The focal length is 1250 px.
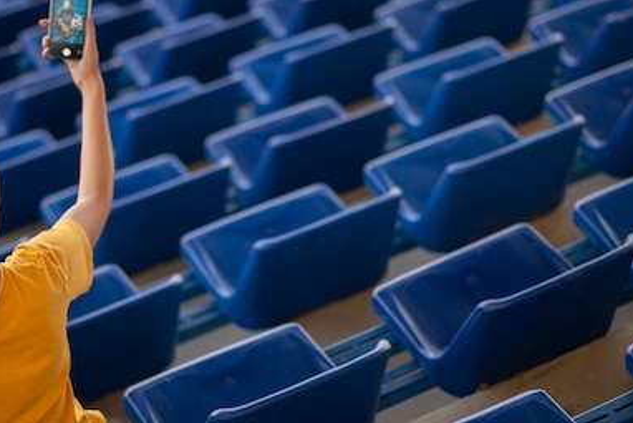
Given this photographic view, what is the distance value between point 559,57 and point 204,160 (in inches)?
52.2

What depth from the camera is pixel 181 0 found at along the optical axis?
19.0 feet

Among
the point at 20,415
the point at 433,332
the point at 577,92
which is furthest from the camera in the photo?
the point at 577,92

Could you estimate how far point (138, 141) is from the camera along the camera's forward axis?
4.23 meters

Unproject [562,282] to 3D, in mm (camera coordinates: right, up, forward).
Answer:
(548, -160, 2827)

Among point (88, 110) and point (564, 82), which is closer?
point (88, 110)

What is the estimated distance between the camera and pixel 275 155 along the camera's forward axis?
3760mm

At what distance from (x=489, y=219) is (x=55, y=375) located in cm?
174

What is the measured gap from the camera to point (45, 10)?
580 cm

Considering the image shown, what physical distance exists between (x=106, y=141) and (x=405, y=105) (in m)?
2.17

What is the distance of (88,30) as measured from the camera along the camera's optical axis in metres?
2.33

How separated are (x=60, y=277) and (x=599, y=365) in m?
1.58

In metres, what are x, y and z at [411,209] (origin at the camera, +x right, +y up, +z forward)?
(0.28, 0.00, 3.71)

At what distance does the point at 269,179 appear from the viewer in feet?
12.6

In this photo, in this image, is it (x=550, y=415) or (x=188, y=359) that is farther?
(x=188, y=359)

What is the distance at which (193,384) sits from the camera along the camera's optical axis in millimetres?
2906

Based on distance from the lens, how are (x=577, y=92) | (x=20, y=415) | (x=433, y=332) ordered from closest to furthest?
(x=20, y=415) → (x=433, y=332) → (x=577, y=92)

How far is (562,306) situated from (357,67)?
192cm

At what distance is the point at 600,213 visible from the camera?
11.0 feet

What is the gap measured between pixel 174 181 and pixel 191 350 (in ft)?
1.63

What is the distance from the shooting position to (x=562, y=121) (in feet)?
13.0

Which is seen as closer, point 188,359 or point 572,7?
point 188,359

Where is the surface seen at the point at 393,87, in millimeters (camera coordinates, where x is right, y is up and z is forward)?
(266, 429, 4388)
